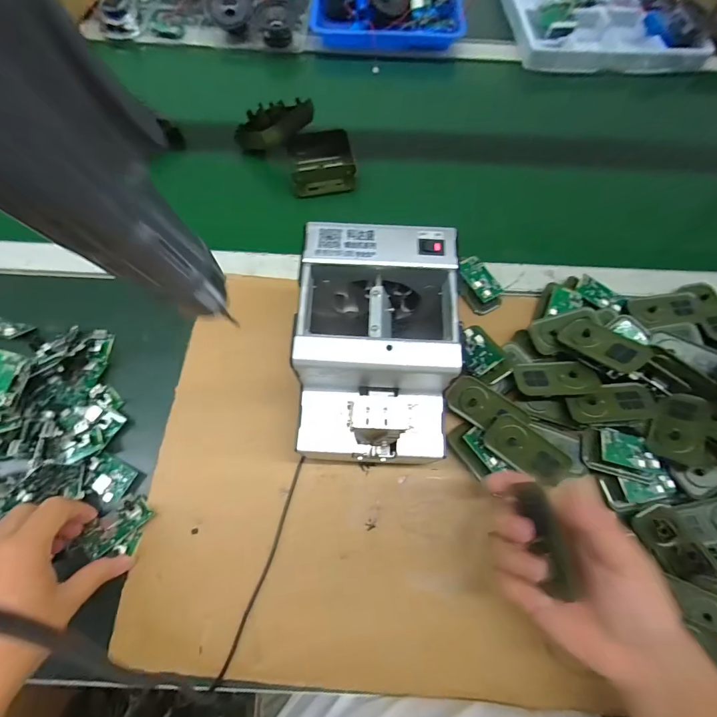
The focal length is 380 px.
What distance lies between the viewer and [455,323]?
0.285m

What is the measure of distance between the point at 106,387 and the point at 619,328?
1.800 feet

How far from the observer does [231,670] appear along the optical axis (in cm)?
32.1

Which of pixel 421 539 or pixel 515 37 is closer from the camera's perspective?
pixel 421 539

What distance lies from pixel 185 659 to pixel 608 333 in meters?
0.485

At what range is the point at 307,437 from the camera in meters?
0.319

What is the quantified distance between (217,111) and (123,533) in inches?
27.70

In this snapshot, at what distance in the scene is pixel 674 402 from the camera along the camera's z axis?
37.8 centimetres

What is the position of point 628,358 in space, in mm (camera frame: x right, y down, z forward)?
(249, 0, 349)

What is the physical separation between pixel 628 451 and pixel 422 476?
192mm

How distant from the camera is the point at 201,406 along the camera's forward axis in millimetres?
410

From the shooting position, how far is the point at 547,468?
1.131 feet

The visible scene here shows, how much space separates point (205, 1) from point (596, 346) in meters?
0.760

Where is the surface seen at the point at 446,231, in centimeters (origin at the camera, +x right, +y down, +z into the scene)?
(7.0, -10.2, 30.5)

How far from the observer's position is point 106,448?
1.267 feet

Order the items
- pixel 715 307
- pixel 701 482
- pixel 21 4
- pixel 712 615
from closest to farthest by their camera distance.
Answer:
pixel 21 4
pixel 712 615
pixel 701 482
pixel 715 307

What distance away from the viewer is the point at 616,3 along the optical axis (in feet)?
2.118

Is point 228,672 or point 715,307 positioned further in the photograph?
point 715,307

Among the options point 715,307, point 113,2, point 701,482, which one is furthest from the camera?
point 113,2

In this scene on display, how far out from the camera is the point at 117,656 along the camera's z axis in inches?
12.53

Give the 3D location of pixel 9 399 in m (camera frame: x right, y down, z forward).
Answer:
(-0.339, 0.040, 0.368)

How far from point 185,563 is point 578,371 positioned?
1.357 ft

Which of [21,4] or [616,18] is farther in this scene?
[616,18]
